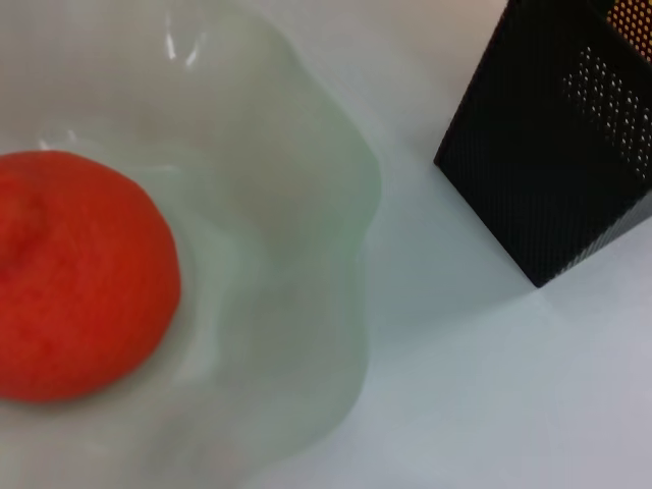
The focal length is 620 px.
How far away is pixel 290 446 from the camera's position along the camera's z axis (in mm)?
222

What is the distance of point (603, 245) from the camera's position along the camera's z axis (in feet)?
0.829

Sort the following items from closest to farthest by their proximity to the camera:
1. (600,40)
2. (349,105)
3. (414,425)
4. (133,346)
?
(600,40), (133,346), (414,425), (349,105)

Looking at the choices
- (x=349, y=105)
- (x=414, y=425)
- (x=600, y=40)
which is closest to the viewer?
(x=600, y=40)

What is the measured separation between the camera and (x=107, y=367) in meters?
0.196

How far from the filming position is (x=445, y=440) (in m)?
0.230

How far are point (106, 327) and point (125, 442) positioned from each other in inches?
2.04

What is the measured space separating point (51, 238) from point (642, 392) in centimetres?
22.0

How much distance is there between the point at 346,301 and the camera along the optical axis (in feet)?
0.803

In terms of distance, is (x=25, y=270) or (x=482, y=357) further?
(x=482, y=357)

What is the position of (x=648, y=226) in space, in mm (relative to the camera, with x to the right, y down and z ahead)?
(145, -9, 275)

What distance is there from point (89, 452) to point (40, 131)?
5.25 inches

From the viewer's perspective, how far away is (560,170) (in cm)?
20.4

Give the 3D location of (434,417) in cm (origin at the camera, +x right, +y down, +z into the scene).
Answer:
(4.3, 6.3, 23.2)

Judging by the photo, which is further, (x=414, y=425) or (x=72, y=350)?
(x=414, y=425)

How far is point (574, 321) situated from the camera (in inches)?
10.00

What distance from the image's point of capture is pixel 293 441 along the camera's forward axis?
223 mm

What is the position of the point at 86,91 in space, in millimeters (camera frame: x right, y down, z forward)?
(-97, -65, 260)

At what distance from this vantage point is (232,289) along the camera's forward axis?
0.792 feet

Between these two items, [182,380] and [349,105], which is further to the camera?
[349,105]

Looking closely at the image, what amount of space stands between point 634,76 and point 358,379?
5.34 inches

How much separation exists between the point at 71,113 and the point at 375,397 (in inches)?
6.73

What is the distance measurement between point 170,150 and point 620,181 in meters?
0.172
